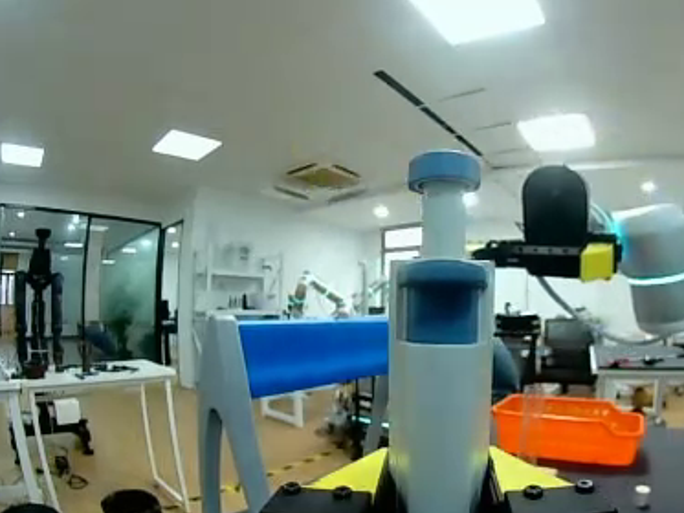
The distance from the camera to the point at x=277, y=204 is 5.77 metres.
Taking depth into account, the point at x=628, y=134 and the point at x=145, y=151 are 4.73 metres apart.
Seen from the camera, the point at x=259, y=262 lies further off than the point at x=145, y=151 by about 1.59 metres.
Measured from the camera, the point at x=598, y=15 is 1.51 metres away.
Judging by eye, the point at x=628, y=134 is 2.69 metres from the camera.
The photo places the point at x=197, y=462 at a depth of 2.25 metres.
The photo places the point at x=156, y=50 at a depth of 2.13 metres.
